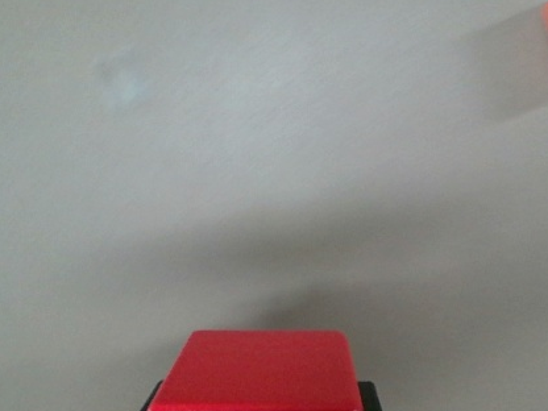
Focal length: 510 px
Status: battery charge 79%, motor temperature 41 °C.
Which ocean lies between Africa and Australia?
The Indian Ocean
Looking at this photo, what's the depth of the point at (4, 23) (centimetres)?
Roughly 27.4 cm
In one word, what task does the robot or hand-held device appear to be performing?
Grasping
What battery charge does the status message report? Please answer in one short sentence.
The reported battery charge is 79%.
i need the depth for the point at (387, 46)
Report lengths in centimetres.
Roughly 27.0 cm
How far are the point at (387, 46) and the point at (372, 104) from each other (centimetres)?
Roughly 3.1 cm
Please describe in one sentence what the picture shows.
The picture shows a plain grey surface with soft shadows, a red block-like object with dark parts on either side at the bottom edge, and a small reddish sliver at the upper right edge.
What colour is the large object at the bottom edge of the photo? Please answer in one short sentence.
The large object at the bottom edge is red.
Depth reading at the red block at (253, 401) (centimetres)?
Roughly 11.3 cm
